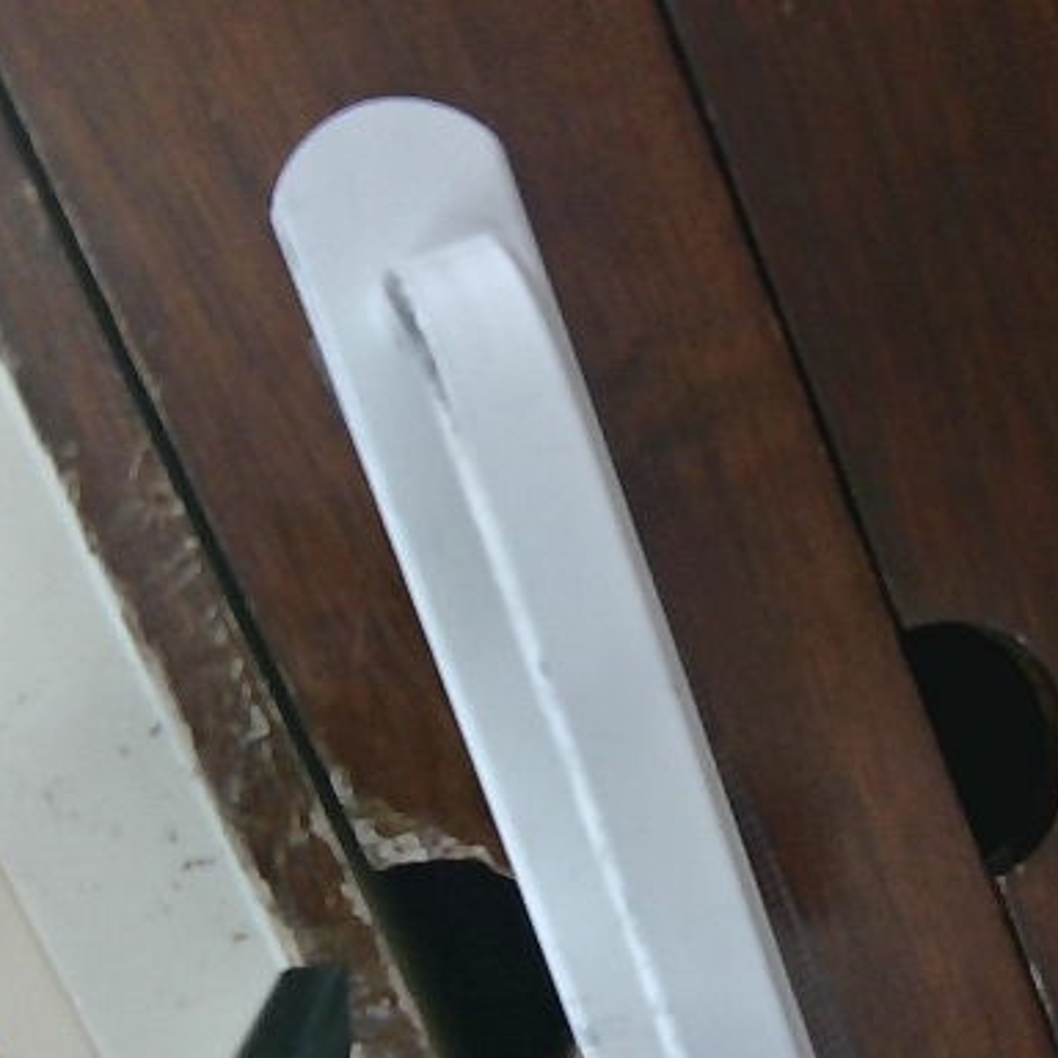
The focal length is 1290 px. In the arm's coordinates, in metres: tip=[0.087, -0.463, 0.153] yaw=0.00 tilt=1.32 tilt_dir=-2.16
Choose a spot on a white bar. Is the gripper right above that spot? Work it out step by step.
White bar: pixel (400, 219)
Going straight down, the gripper lands at: (702, 969)
Gap right in the picture ~ -0.089 m
Gap up in the picture ~ 0.042 m
Picture right, in the arm's axes = (cos(yaw), sin(yaw)) = (cos(0.00), sin(0.00)) = (1.000, 0.000)
Picture up, in the arm's axes = (-sin(yaw), cos(yaw)) = (0.000, 1.000)
Move = gap right * picture right + gap up * picture up = -0.089 * (1.000, 0.000) + 0.042 * (0.000, 1.000) = (-0.089, 0.042) m
Goal = tip + move = (0.087, -0.463) + (-0.089, 0.042) = (-0.002, -0.421) m
Length of the move = sqrt((-0.089)**2 + 0.042**2) = 0.098 m
Lined up (within 0.02 m)? 0.098 >= 0.02, so no
